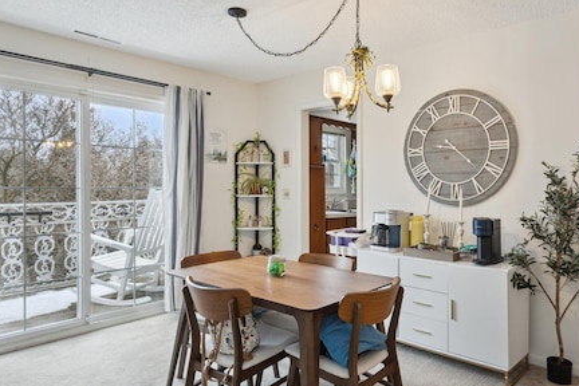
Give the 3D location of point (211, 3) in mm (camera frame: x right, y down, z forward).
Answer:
(-513, -1279, 2987)

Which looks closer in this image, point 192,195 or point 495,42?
point 495,42

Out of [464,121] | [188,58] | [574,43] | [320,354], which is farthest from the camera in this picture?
[188,58]

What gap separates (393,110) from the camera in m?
3.78

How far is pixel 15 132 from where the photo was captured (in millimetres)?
3705

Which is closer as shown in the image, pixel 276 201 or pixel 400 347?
pixel 400 347

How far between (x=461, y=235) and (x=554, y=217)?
701mm

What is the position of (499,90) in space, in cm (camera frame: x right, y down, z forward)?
(162, -79, 312)

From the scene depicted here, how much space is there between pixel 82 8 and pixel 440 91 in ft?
9.01

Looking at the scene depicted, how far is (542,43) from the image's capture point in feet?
9.51

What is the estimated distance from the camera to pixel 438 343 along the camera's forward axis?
2898 mm

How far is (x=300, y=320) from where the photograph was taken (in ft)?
6.11

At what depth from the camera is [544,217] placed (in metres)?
2.78

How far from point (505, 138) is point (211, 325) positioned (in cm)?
246

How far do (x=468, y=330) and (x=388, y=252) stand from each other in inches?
33.6

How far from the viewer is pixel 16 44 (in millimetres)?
3612

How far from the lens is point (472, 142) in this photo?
324 centimetres

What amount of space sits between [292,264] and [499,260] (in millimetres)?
1483

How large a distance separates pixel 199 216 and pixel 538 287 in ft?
10.7

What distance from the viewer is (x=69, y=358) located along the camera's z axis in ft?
11.1

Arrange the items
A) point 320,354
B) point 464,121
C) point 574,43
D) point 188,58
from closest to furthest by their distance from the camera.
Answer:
point 320,354
point 574,43
point 464,121
point 188,58

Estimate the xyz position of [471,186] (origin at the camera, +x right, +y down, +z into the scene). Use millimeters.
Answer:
(1461, -49, 3236)

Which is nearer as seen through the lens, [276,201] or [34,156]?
[34,156]
